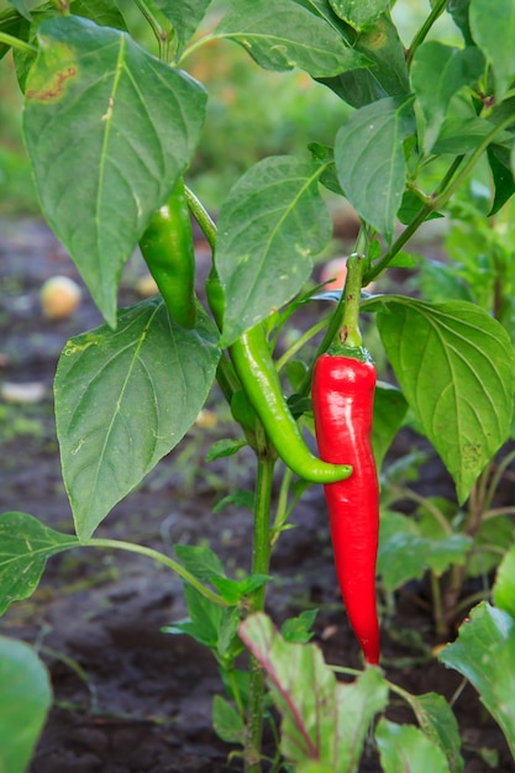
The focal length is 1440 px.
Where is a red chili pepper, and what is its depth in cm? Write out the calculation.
Position in the image: (350, 493)
Edges: (340, 357), (367, 661)
Apparent span = √((367 - 340)² + (661 - 357)²) = 305 px
Physical span ≈ 12.6 cm
Distance = focal length · physical span / apparent span = 1440 · 12.6 / 305 = 59.5 cm
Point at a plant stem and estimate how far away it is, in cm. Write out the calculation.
Position in the image: (158, 559)
Edges: (92, 537), (229, 605)
Apparent span = √((229 - 92)² + (605 - 537)²) = 153 px
Physical span ≈ 6.5 cm
Distance = focal length · physical span / apparent span = 1440 · 6.5 / 153 = 61.2 cm
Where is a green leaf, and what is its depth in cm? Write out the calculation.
Position in the image: (105, 142)
Edges: (103, 29), (113, 325)
Apparent span = √((113 - 103)² + (325 - 29)²) = 296 px
Physical span ≈ 10.3 cm
Distance = focal length · physical span / apparent span = 1440 · 10.3 / 296 = 50.1 cm
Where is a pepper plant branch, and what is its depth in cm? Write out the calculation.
Position in the image: (259, 597)
Edges: (252, 772), (262, 429)
Apparent span = √((262 - 252)² + (772 - 429)²) = 343 px
Physical span ≈ 14.9 cm
Distance = focal length · physical span / apparent span = 1440 · 14.9 / 343 = 62.6 cm
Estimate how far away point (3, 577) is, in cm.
61.6
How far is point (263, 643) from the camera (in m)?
0.487
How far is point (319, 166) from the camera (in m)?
0.554
